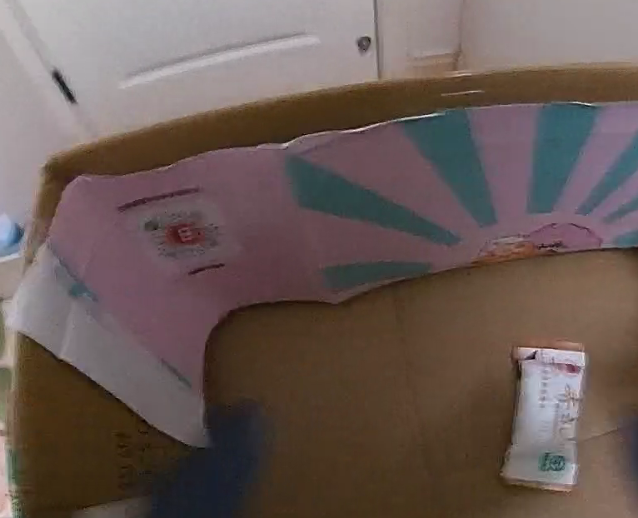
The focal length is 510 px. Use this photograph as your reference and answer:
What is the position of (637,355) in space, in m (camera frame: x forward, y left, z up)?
(0.167, -0.121, -0.038)

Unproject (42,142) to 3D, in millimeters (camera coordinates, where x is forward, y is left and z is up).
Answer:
(1089, 681, 272)

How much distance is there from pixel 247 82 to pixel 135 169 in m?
1.135

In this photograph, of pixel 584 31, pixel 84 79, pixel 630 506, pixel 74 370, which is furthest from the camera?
pixel 84 79

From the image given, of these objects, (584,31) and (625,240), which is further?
(584,31)

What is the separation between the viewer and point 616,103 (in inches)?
4.49

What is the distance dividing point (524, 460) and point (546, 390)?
0.026 meters

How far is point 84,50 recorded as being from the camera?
100.8 centimetres

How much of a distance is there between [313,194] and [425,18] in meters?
1.079

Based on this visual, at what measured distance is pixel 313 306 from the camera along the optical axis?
0.193 meters

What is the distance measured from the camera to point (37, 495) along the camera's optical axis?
0.089 meters

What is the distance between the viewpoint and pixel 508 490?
0.156m

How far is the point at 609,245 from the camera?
0.175 metres

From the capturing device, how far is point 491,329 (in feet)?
0.594

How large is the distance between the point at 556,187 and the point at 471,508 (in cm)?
11.2

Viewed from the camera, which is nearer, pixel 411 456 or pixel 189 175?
pixel 189 175

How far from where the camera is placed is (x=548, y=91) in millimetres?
114
